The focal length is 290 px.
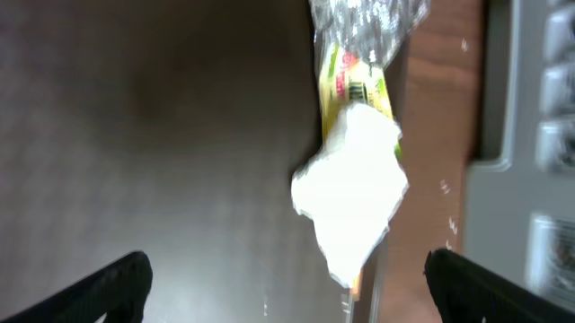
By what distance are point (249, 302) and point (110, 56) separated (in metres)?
0.18

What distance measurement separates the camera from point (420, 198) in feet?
0.84

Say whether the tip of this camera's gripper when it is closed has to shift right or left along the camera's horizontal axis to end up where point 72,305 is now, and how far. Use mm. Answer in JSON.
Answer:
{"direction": "left", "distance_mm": 46}

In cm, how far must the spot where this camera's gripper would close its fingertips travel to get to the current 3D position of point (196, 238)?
11.3

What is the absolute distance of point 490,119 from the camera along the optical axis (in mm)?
259

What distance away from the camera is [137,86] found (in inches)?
6.77

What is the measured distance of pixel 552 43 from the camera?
212 mm

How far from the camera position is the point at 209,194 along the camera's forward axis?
0.19m

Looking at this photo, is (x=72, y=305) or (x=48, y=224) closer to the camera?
(x=72, y=305)

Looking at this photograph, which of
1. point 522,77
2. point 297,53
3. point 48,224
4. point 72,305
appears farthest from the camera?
point 522,77

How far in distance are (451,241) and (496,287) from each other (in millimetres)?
237

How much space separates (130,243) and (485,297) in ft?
0.59

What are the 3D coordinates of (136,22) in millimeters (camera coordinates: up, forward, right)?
(81, 169, -90)

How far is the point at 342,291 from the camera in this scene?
9.14 inches

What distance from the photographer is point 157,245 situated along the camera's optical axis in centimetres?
18.1

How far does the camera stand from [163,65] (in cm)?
17.6

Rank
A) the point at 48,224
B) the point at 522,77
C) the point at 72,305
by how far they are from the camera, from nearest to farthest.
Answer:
the point at 72,305 → the point at 48,224 → the point at 522,77

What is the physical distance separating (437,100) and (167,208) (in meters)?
0.24

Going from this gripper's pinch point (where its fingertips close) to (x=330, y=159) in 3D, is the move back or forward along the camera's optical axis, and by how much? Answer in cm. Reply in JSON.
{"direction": "forward", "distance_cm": 9.2}

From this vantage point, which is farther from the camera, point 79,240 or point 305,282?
point 305,282

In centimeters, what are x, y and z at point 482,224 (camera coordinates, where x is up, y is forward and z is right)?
(-5.7, 26.3, 17.5)

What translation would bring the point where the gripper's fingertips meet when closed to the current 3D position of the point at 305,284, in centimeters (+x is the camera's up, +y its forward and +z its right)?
(-5.9, 12.5, 1.2)

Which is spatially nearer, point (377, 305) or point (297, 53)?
point (297, 53)

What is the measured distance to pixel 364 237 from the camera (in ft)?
0.67

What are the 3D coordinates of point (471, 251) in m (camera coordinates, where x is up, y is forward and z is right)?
(-0.085, 0.272, 0.171)

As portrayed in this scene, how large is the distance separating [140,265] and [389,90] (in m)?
0.21

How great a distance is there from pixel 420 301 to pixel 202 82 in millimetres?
263
